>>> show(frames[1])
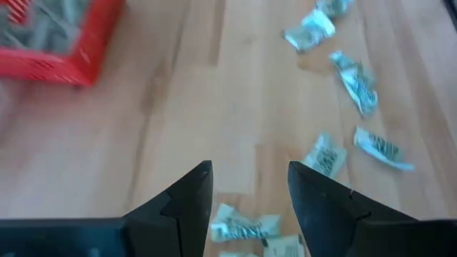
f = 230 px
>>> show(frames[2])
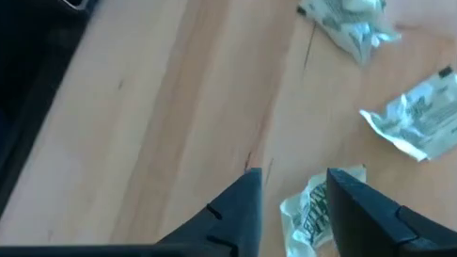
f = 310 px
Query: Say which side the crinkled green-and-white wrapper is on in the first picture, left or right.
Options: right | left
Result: right
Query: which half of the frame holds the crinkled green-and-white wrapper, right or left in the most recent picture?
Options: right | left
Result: right
